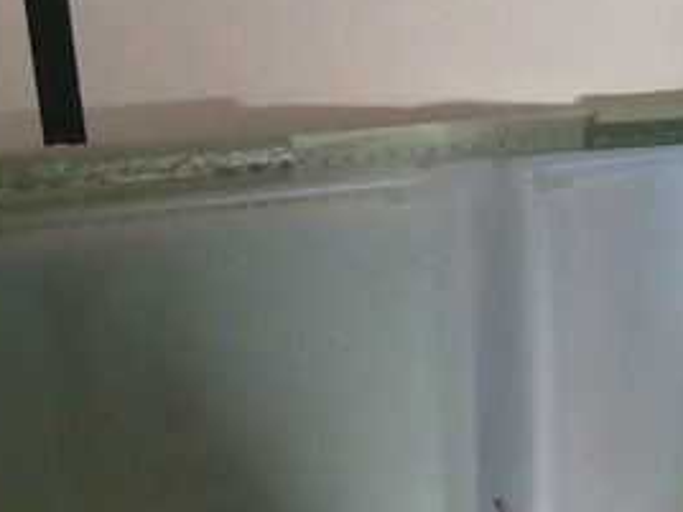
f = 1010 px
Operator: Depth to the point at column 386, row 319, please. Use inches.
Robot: 4.2 in.
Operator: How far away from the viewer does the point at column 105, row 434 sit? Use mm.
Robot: 91 mm.
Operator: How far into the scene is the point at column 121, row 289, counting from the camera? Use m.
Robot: 0.091 m.
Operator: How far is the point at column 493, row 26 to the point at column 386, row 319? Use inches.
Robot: 1.4 in.
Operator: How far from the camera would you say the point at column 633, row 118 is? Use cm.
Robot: 12.7 cm.
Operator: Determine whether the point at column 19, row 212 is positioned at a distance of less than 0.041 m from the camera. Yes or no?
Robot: No.
